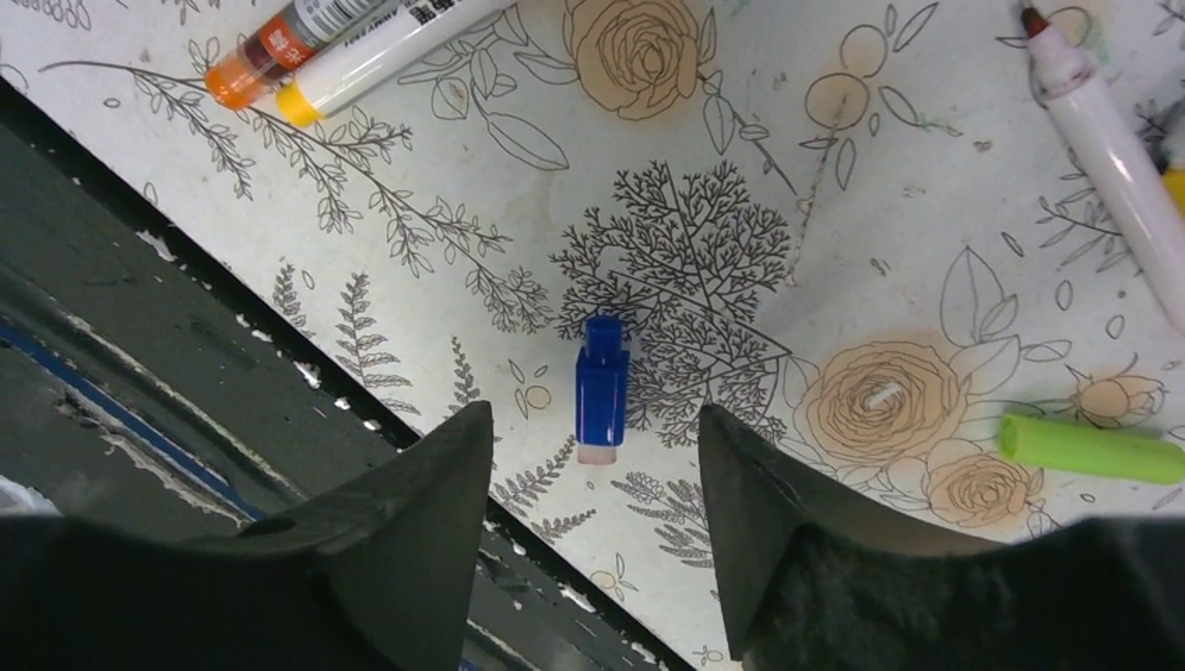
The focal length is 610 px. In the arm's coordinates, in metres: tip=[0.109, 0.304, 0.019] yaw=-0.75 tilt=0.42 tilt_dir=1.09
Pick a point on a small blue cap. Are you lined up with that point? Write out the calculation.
Small blue cap: at (602, 362)
Going straight down, the gripper lands at: (597, 397)
Error right in the picture ≈ 0.001 m
Error up in the picture ≈ 0.009 m
Picture right, in the arm's axes = (cos(yaw), sin(yaw)) = (cos(-0.75), sin(-0.75)) = (0.732, -0.682)
Picture up, in the arm's axes = (-sin(yaw), cos(yaw)) = (0.682, 0.732)
Move = error right · picture right + error up · picture up = 0.001 · (0.732, -0.682) + 0.009 · (0.682, 0.732) = (0.007, 0.006) m
Target = tip + move = (0.109, 0.304) + (0.007, 0.006) = (0.116, 0.310) m
Distance to move = √(0.007² + 0.006²) = 0.009 m
Lined up (within 0.02 m)? 0.009 < 0.02, so yes
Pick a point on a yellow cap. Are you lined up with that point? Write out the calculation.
Yellow cap: at (302, 115)
Going straight down, the gripper lands at: (597, 397)
Error right in the picture ≈ -0.063 m
Error up in the picture ≈ 0.068 m
Picture right, in the arm's axes = (cos(yaw), sin(yaw)) = (cos(-0.75), sin(-0.75)) = (0.732, -0.682)
Picture up, in the arm's axes = (-sin(yaw), cos(yaw)) = (0.682, 0.732)
Move = error right · picture right + error up · picture up = -0.063 · (0.732, -0.682) + 0.068 · (0.682, 0.732) = (0.000, 0.093) m
Target = tip + move = (0.109, 0.304) + (0.000, 0.093) = (0.109, 0.397) m
Distance to move = √(0.000² + 0.093²) = 0.093 m
Lined up (within 0.02 m)? 0.093 ≥ 0.02, so no
